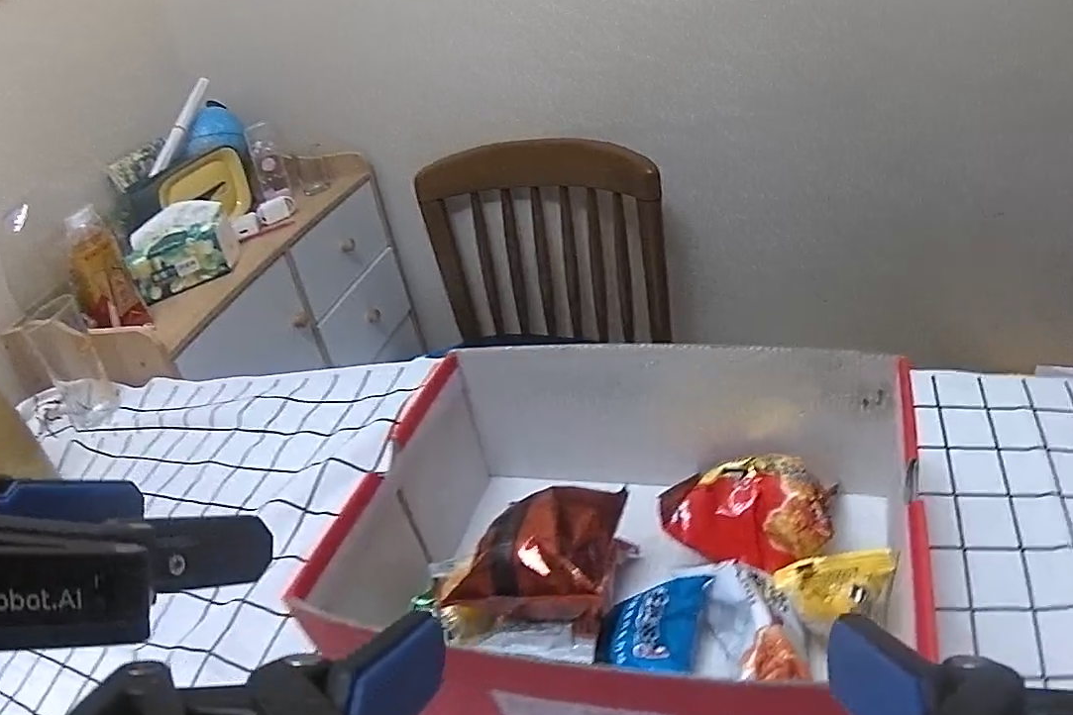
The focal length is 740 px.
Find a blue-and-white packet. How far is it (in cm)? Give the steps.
Pixel: (656, 619)
Edges: (614, 606), (701, 628)
Span in pixels = sqrt((701 - 614)^2 + (628 - 606)^2) = 90 px
Physical span ≈ 4.5 cm
Depth = focal length * physical span / span in pixels = 740 * 4.5 / 90 = 37.0 cm
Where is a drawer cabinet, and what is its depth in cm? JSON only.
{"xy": [310, 271], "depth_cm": 100.3}
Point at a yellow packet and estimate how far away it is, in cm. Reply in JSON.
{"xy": [839, 584], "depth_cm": 34.3}
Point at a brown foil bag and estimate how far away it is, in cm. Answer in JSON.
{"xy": [547, 550], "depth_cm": 35.0}
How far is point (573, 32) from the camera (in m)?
0.99
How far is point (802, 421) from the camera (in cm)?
43.0
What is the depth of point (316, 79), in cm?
106.6
